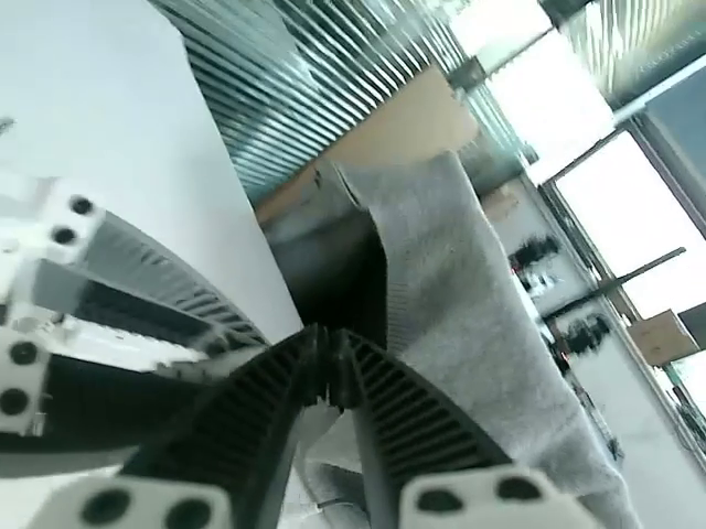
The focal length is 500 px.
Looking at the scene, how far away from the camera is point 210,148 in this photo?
68.2 cm

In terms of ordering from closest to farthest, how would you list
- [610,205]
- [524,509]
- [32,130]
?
[524,509]
[32,130]
[610,205]

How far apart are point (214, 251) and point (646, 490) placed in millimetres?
2018

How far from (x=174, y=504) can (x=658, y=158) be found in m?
2.489

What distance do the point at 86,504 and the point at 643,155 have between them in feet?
8.352

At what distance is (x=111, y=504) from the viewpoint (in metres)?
0.071

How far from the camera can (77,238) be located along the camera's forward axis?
5.48 inches

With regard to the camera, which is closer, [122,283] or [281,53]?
[122,283]

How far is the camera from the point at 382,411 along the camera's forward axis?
9.4 cm

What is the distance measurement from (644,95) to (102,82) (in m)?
2.316

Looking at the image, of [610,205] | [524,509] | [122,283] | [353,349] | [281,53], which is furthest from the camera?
[610,205]

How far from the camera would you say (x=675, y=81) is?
2.130m

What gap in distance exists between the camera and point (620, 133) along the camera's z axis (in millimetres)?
2240

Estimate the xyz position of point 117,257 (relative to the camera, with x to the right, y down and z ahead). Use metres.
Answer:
(-0.071, -0.001, 0.156)

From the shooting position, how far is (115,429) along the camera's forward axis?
0.134 m

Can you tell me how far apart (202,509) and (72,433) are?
0.072m

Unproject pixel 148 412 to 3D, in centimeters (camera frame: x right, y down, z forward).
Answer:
(-5.7, 4.4, 14.4)

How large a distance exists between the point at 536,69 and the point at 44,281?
74.59 inches

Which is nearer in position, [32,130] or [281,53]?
[32,130]

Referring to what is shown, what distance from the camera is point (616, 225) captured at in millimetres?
2211

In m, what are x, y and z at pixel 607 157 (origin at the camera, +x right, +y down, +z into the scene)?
(1.173, -0.458, 2.259)

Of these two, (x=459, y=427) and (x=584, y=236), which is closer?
(x=459, y=427)

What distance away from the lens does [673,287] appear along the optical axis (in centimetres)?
206.3
